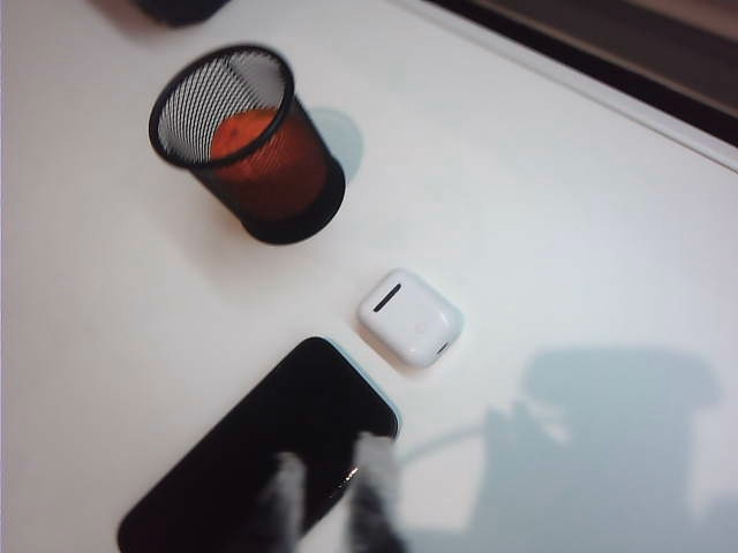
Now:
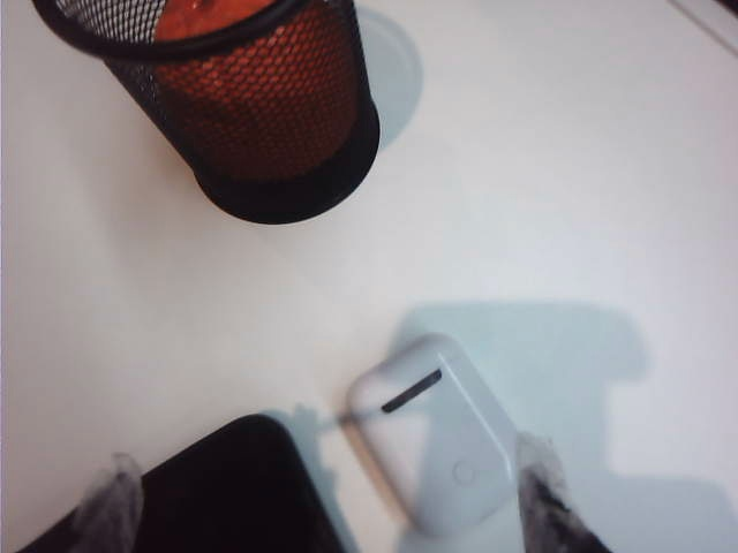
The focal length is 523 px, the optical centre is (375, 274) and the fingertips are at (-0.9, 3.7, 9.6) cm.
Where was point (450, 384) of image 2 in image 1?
[406, 288]
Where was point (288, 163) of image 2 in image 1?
[294, 204]
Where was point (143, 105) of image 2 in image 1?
[212, 192]
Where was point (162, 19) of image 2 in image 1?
[212, 147]
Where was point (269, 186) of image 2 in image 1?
[286, 219]
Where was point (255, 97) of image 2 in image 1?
[269, 172]
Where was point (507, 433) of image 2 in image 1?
[440, 302]
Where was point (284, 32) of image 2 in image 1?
[276, 138]
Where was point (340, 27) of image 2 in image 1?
[305, 128]
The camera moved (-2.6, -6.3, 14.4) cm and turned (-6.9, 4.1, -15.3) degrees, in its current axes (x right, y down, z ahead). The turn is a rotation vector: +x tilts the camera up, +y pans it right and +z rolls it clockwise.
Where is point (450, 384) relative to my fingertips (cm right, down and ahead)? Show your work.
Same point in image 1: (406, 288)
Lens distortion: small
Corrected for the turn = (406, 288) rotated by (6.9, -4.1, 15.3) degrees = (373, 228)
Disparity in y = 228 - 384 = -156 px
Pixels from centre = 228 - 274 = -46 px
Depth = (focal length * move down - pixels from centre * move ahead) / disparity = (523 * (-6.3) - (-46) * 14.4) / (-156) = (-3294.9 - (-662.4)) / (-156) = -2632.5 / (-156) = 16.9 cm
Right of the camera = (x - centre x) * depth / focal length = (450 - 375) * 16.9 / 523 = 2.4 cm
Down from the camera = (y - centre y) * depth / focal length = (384 - 274) * 16.9 / 523 = 3.6 cm
From the fingertips = (right, down, depth) - fingertips = (2.4, 3.6, 16.9) - (-0.9, 3.7, 9.6) = (3.3, -0.1, 7.3) cm
If I closed now, would that point be between the fingertips? no
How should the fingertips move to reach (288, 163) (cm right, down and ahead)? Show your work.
Same point in image 1: (294, 204)
Lens distortion: small
Corrected for the turn = (294, 204) rotated by (6.9, -4.1, 15.3) degrees = (284, 113)
Disparity in y = 113 - 163 = -50 px
Pixels from centre = 113 - 274 = -161 px
Depth = (focal length * move down - pixels from centre * move ahead) / disparity = (523 * (-6.3) - (-161) * 14.4) / (-50) = (-3294.9 - (-2318.4)) / (-50) = -976.5 / (-50) = 19.5 cm
Right of the camera = (x - centre x) * depth / focal length = (288 - 375) * 19.5 / 523 = -3.2 cm
Down from the camera = (y - centre y) * depth / focal length = (163 - 274) * 19.5 / 523 = -4.1 cm
From the fingertips = (right, down, depth) - fingertips = (-3.2, -4.1, 19.5) - (-0.9, 3.7, 9.6) = (-2.3, -7.8, 9.9) cm
If I closed now, would that point be between the fingertips? no
